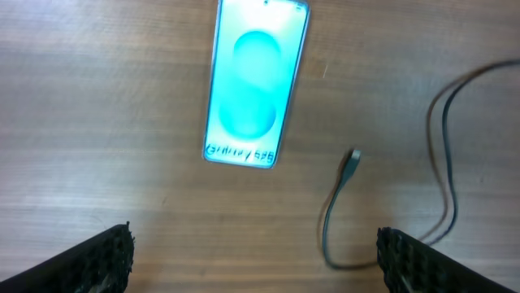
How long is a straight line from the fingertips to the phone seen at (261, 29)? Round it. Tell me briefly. The distance from the fingertips to the phone seen at (261, 29) is 7 in.
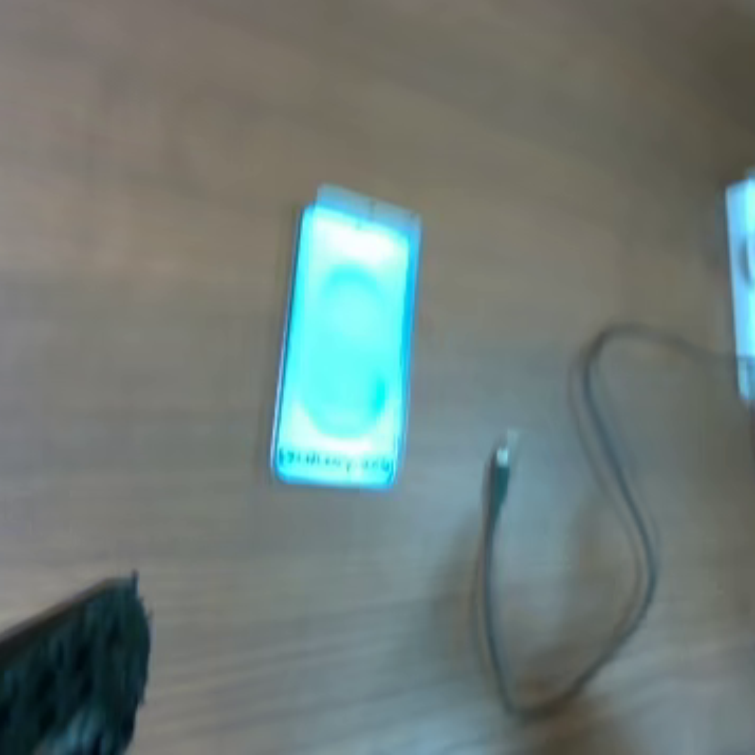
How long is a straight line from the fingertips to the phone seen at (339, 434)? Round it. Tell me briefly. The distance from the fingertips to the phone seen at (339, 434) is 11 in.
